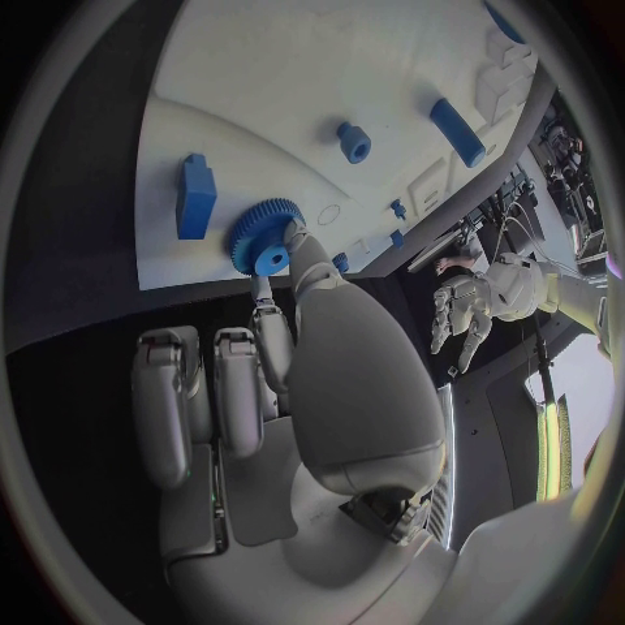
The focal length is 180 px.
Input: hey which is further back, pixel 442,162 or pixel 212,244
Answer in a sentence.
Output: The farther one is pixel 442,162.
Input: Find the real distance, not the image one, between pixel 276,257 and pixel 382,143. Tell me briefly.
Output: Roughly 10.1 cm in a straight line.
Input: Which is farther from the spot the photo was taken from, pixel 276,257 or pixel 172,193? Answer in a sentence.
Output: It would be pixel 276,257.
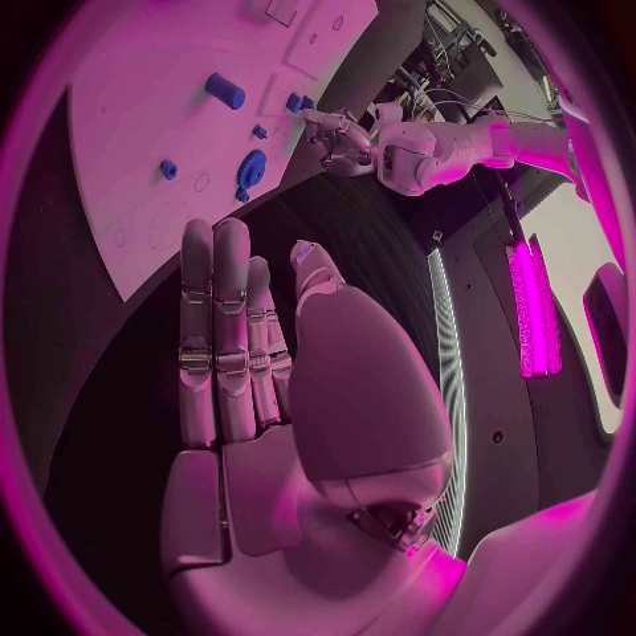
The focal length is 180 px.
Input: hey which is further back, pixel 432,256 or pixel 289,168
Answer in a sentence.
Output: The farther one is pixel 432,256.
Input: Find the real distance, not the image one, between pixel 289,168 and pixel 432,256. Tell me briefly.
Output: Roughly 309.0 cm in a straight line.
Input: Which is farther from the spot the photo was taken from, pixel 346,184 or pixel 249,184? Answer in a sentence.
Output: It would be pixel 346,184.
